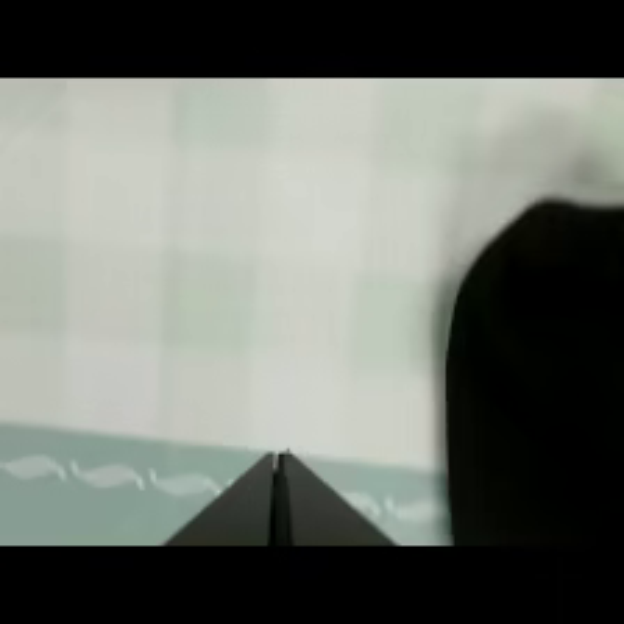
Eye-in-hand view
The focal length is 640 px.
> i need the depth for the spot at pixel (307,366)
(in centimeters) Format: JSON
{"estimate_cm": 27.8}
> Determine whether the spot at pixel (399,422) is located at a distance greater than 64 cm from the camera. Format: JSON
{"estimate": false}
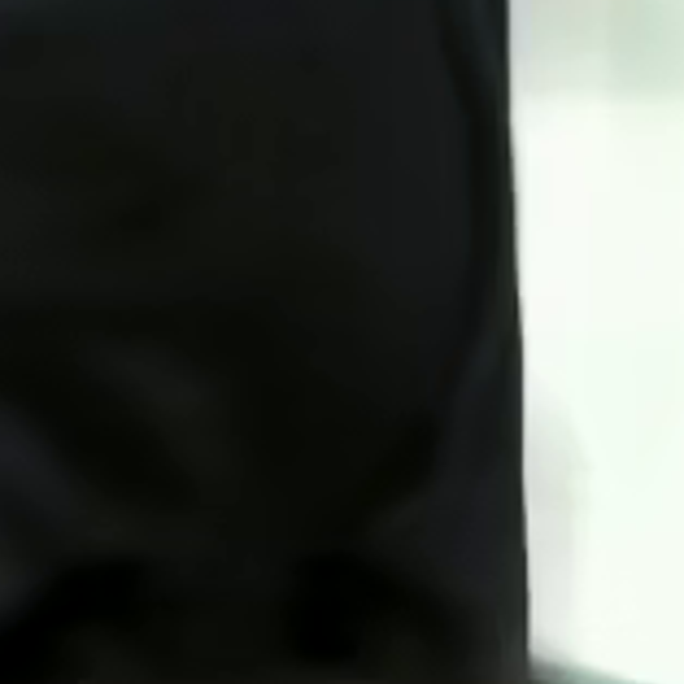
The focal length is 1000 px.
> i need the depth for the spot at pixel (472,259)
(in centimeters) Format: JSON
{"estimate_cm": 20.8}
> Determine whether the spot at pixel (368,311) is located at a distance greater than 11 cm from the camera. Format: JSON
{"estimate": true}
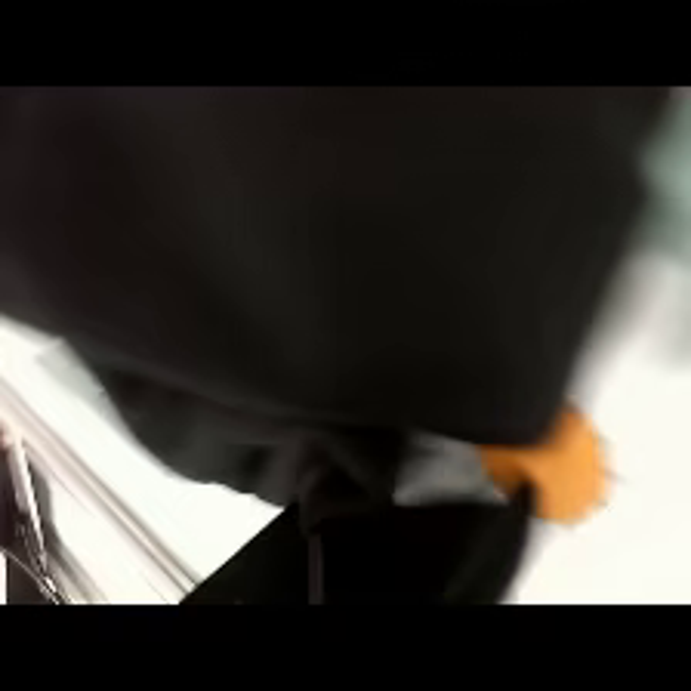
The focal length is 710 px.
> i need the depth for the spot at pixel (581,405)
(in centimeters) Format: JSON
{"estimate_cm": 17.7}
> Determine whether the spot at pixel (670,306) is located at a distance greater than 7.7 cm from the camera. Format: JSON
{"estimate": true}
